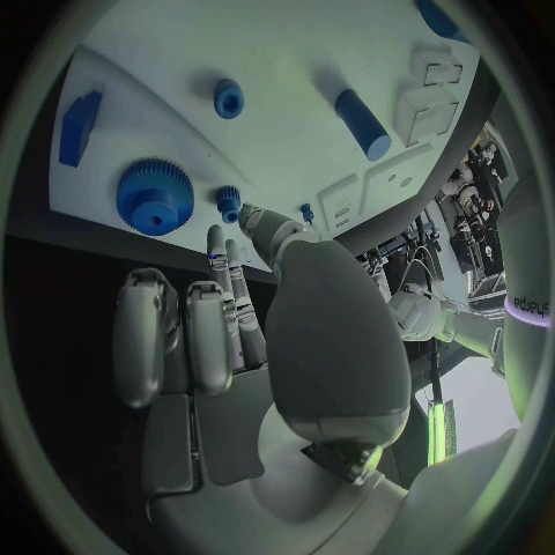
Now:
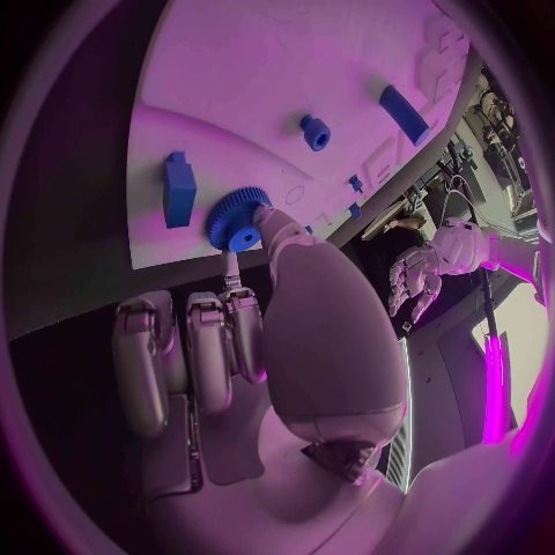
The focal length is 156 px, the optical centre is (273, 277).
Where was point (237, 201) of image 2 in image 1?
[150, 173]
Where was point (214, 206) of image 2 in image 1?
[127, 169]
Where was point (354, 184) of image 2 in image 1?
[304, 213]
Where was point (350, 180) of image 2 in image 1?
[302, 208]
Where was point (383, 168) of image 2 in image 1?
[341, 209]
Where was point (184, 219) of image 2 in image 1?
[71, 157]
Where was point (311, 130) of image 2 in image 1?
[224, 92]
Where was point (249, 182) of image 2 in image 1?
[167, 155]
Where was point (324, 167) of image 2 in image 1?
[259, 167]
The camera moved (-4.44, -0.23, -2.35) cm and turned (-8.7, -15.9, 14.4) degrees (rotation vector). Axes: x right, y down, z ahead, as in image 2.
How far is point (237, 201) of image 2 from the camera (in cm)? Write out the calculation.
In image 1: (150, 173)
Lens distortion: too large to triangulate
Depth ~ 10.7 cm
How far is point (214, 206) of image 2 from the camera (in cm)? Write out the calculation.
In image 1: (127, 169)
Lens distortion: too large to triangulate
Depth ~ 10.9 cm
